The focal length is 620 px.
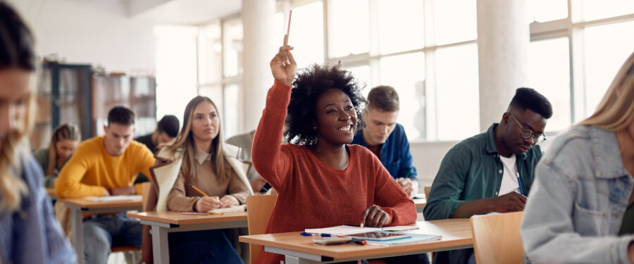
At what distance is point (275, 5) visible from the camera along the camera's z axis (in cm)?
901

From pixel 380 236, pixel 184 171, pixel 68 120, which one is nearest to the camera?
pixel 380 236

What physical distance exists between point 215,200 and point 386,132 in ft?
3.92

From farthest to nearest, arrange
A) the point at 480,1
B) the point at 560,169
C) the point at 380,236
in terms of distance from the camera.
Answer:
the point at 480,1, the point at 380,236, the point at 560,169

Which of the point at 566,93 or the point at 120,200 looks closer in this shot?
the point at 120,200

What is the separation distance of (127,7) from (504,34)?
7090 millimetres

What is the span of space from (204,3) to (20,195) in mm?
8983

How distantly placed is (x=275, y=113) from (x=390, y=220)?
0.61 meters

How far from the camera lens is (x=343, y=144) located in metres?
2.49

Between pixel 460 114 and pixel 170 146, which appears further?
pixel 460 114

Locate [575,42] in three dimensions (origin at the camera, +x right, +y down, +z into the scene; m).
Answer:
(2.41, -0.83, 5.77)

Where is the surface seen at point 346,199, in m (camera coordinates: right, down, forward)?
(0.11, 0.26, 2.42)

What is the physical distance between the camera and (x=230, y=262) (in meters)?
3.37

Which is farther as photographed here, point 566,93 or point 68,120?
point 68,120

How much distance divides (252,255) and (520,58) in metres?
3.63

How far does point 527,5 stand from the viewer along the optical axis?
575 cm

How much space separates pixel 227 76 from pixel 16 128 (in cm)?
974

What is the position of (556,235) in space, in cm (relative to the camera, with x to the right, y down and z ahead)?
(50, 22, 129)

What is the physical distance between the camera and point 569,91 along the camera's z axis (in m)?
5.87

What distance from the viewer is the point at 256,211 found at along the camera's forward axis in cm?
269

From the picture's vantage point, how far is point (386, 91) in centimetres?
393

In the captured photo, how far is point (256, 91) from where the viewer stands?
27.3 ft

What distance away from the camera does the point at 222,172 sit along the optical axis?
3713 millimetres
